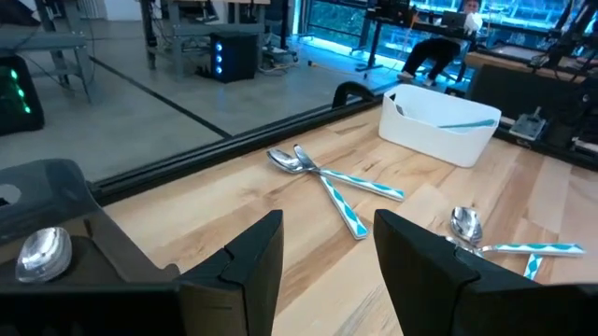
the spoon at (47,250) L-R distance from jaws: Left by 22.5 cm.
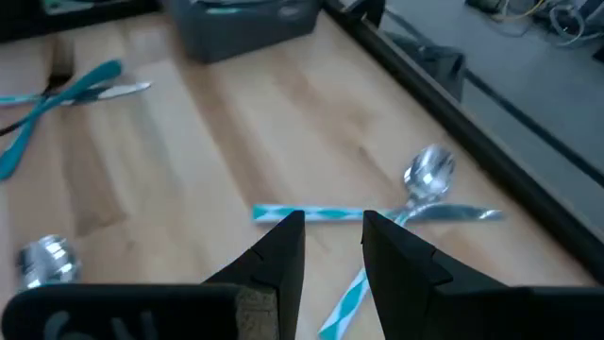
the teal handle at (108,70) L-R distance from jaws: Left by 22.9 cm.
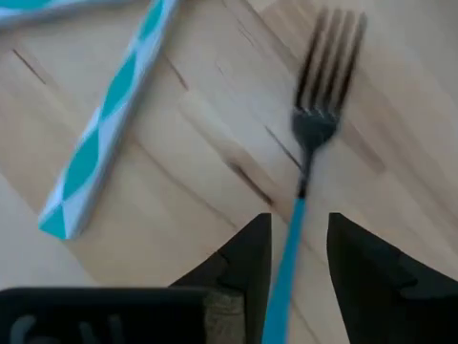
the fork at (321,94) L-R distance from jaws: Right by 1.1 cm.
